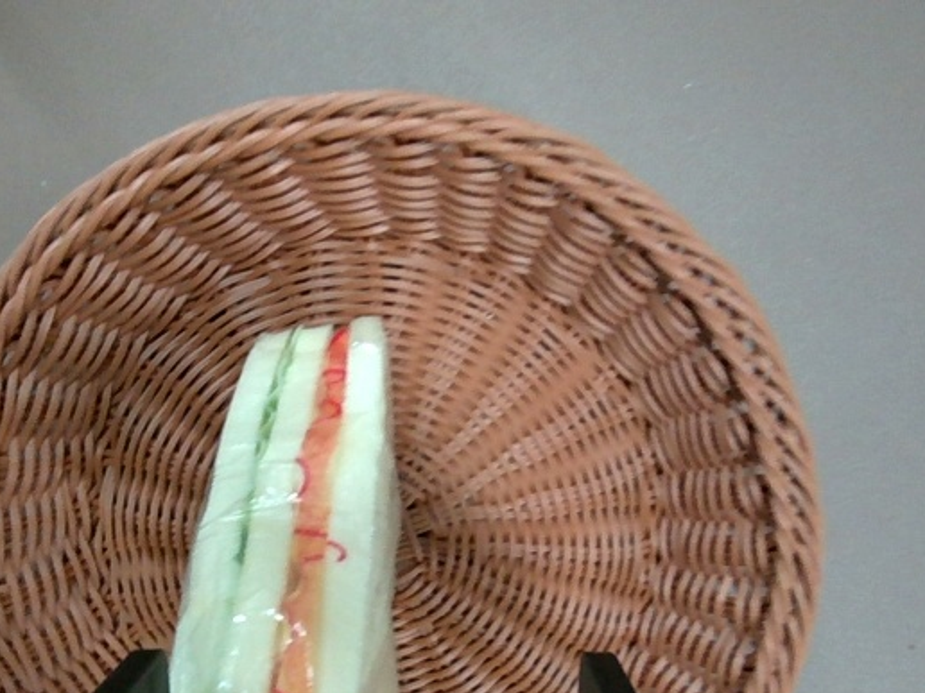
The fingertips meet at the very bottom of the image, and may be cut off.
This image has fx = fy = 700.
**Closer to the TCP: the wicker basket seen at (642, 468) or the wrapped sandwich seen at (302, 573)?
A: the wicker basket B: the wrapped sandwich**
B

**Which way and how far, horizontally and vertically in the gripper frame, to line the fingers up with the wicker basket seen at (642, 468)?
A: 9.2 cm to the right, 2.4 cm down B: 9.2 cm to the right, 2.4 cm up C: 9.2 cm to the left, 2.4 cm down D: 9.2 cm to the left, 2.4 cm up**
B

